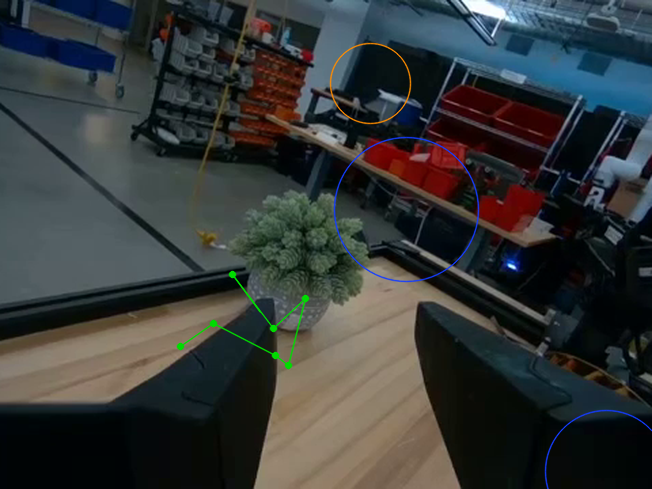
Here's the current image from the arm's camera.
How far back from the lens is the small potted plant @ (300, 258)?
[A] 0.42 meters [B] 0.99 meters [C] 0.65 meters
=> A
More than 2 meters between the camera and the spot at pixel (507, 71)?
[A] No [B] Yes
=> B
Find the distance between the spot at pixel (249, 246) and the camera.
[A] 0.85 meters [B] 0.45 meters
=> B
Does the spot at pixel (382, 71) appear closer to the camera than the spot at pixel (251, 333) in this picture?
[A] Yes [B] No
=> B
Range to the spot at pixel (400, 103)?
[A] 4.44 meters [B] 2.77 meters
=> A
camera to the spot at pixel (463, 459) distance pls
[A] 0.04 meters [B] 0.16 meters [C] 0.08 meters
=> C
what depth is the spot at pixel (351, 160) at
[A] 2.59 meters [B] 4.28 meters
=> A
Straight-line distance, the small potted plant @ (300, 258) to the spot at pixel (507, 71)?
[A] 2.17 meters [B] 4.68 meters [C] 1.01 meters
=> B
